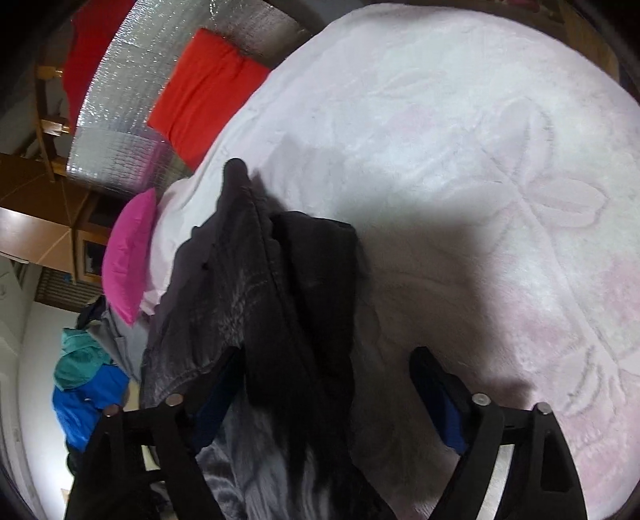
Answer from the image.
Input: Depth reading at the blanket at column 459, row 161, in inches? Digits only.
Output: 4.3
Input: Range to the spot at pixel column 138, row 325, in inches? Digits only.
Output: 26.7
Input: Check whether the distance from the camera to the spot at pixel column 507, row 337 exceeds 2 inches. Write 1 for yes and 0 for no.
Output: 1
Input: Is the spot at pixel column 463, row 104 further back in the scene than the spot at pixel column 447, row 395? Write 1 for yes and 0 for no.
Output: 1
Input: Estimate the camera's range to the spot at pixel column 323, row 399. Give it in inches. Digits only.
Output: 3.6
Input: does the spot at pixel column 312, row 214 exceed 10 inches in distance from the camera
Write 1 for yes and 0 for no.
Output: 0
Input: So how far away from us is the spot at pixel column 424, row 374 in this picture, in inches? Digits only.
Output: 3.6
Input: how far apart the spot at pixel column 447, row 395 and the blanket at column 459, row 161
Give it in inches. Digits only.
Output: 4.7
